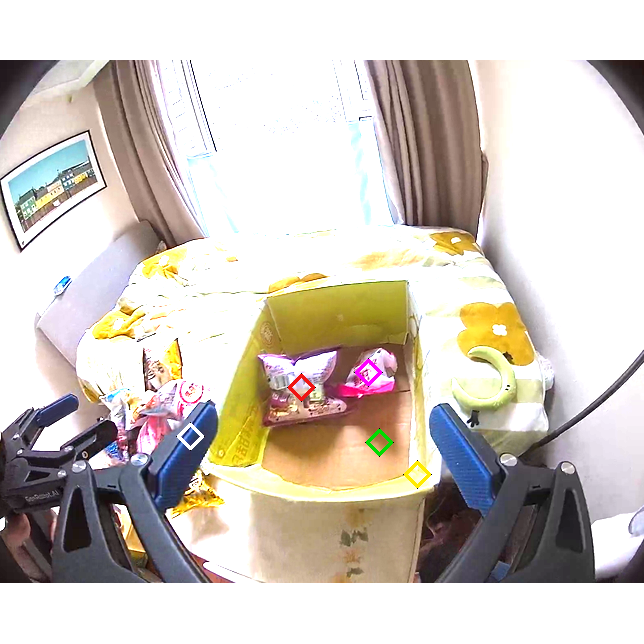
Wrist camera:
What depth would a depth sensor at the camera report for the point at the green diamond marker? About 297 mm
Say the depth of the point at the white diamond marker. About 79 mm
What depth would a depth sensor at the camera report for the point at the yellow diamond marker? About 213 mm
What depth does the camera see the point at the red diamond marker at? About 315 mm
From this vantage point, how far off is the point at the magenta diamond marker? About 325 mm
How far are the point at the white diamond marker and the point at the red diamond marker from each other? About 240 mm
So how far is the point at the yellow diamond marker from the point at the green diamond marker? About 88 mm
